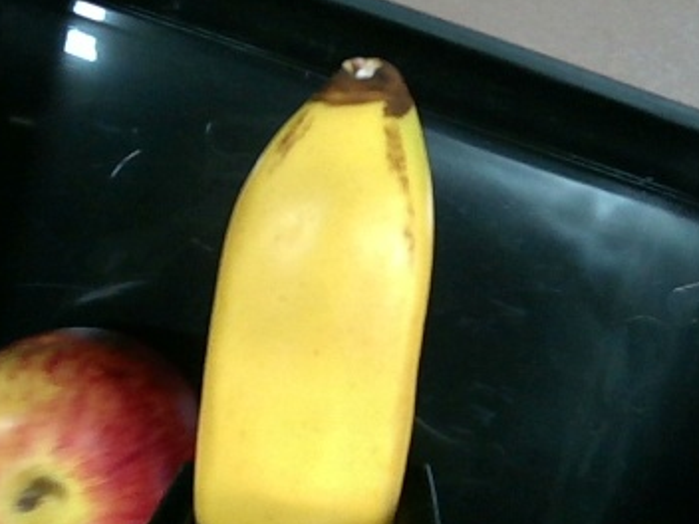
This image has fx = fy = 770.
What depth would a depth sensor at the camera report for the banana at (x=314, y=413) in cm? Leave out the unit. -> 12.9
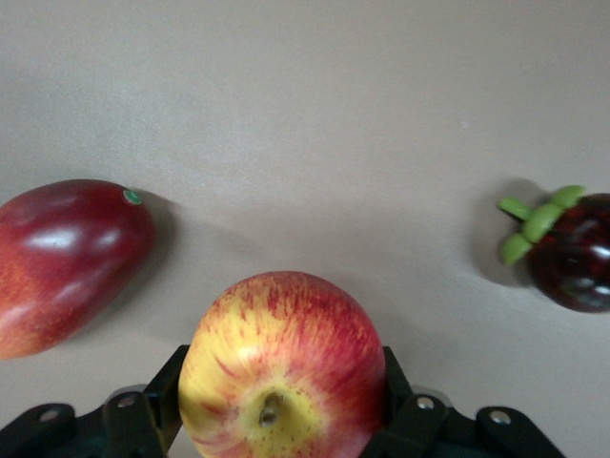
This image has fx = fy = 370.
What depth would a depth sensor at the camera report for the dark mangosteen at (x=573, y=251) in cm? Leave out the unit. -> 17.8
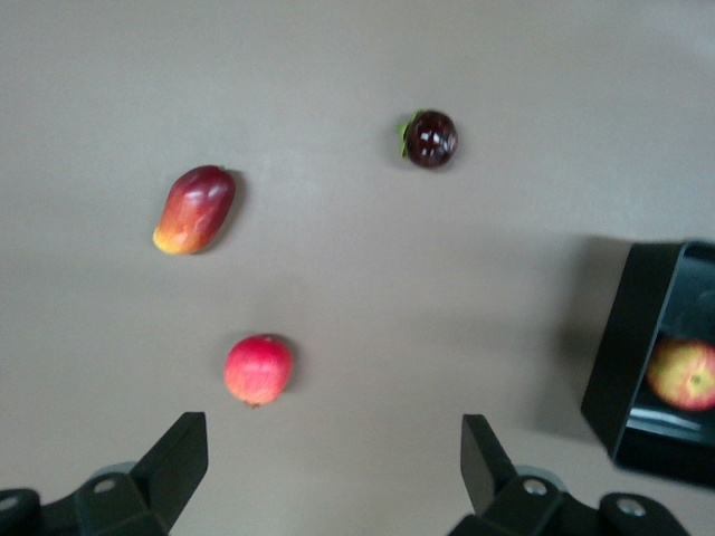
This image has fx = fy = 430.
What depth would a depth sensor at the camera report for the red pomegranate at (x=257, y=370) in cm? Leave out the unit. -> 49.1
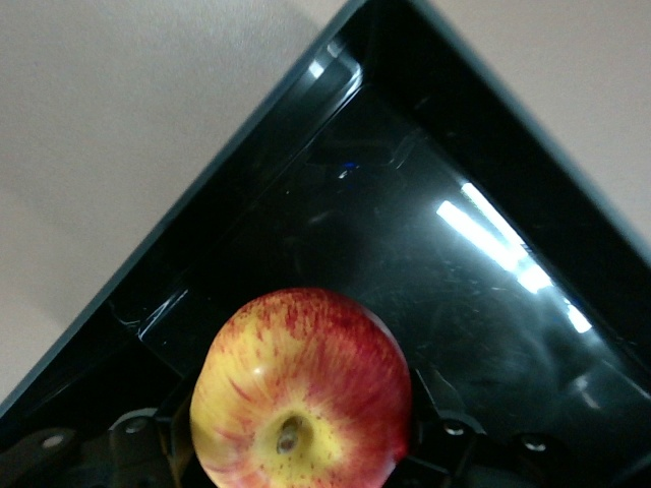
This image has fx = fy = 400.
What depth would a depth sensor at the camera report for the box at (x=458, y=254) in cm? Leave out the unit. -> 23.2
